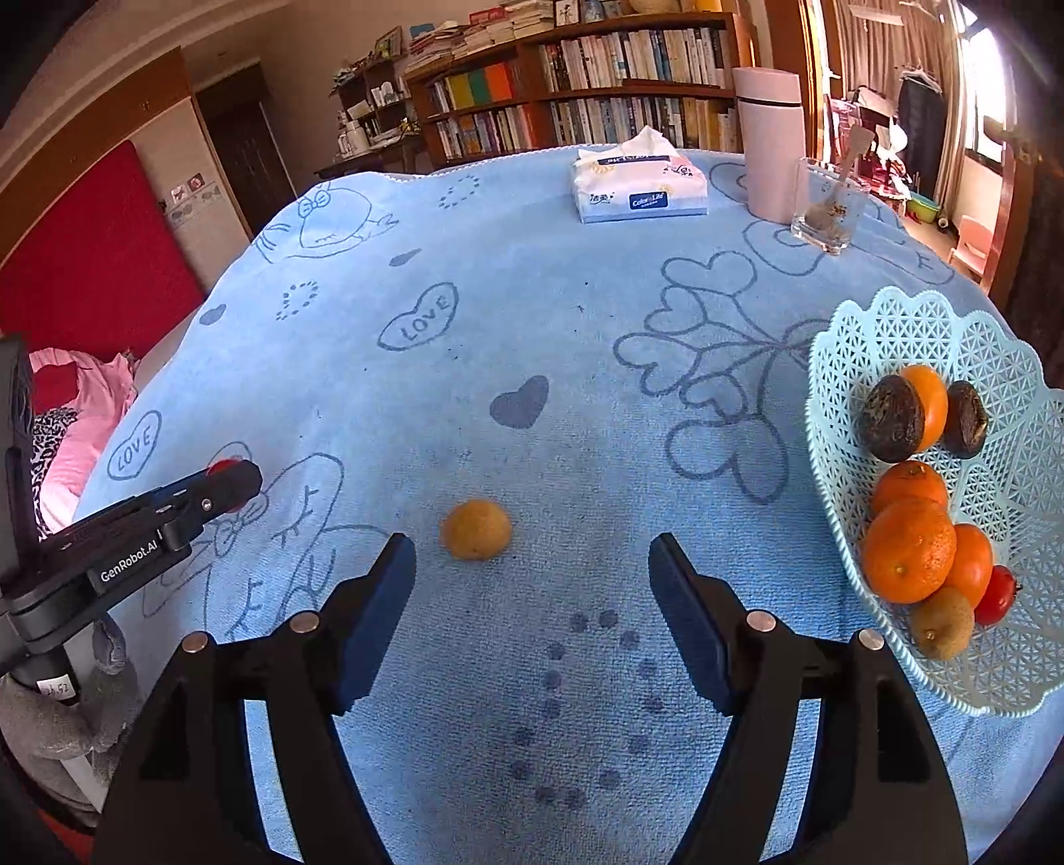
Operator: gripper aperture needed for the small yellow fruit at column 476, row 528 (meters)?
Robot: Roughly 0.030 m.
